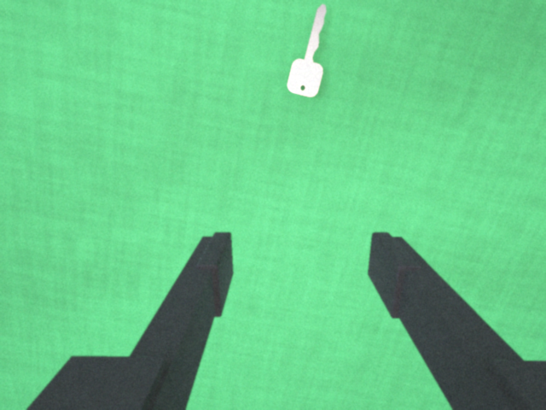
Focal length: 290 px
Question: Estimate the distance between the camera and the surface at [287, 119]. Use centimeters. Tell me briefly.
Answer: The camera is 20 centimetres from the surface at [287, 119].

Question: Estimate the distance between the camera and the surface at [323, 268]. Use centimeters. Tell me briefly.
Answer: The camera is 23 centimetres from the surface at [323, 268].

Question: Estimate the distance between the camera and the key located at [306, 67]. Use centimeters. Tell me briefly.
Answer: The camera is 18 centimetres from the key located at [306, 67].

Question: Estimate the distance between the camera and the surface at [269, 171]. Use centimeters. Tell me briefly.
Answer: The camera is 21 centimetres from the surface at [269, 171].

